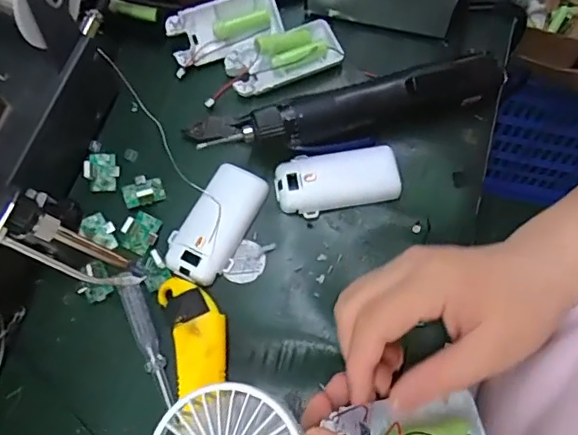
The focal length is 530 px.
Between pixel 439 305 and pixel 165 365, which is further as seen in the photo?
pixel 165 365

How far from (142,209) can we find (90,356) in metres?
0.115

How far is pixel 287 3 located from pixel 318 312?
0.890 feet

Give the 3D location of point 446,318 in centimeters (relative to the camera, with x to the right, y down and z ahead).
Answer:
(8.0, 5.1, 27.0)

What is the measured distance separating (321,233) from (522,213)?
2.894ft

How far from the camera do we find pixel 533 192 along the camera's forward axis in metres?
1.166

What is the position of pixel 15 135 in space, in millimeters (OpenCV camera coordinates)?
(-187, -56, 367)

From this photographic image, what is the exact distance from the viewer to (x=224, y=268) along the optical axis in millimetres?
396

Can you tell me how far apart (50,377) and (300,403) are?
0.596 ft

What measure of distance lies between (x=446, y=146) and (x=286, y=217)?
0.141 m

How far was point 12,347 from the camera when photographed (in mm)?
385

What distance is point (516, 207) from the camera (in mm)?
1143

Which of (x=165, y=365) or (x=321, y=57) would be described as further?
(x=321, y=57)

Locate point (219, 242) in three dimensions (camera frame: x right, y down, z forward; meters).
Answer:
(-0.051, 0.019, 0.394)

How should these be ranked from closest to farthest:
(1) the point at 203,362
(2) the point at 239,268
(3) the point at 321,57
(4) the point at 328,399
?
(4) the point at 328,399, (1) the point at 203,362, (2) the point at 239,268, (3) the point at 321,57

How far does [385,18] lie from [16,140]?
30.4cm

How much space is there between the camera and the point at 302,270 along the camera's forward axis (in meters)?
0.396

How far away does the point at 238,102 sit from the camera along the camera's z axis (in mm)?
449

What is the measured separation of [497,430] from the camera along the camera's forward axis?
0.309 meters

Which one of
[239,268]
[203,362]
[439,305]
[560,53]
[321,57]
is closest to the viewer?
[439,305]

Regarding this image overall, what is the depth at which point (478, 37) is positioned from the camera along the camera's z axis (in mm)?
472

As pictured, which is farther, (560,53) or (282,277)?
(560,53)

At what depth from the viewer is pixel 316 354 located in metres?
0.382
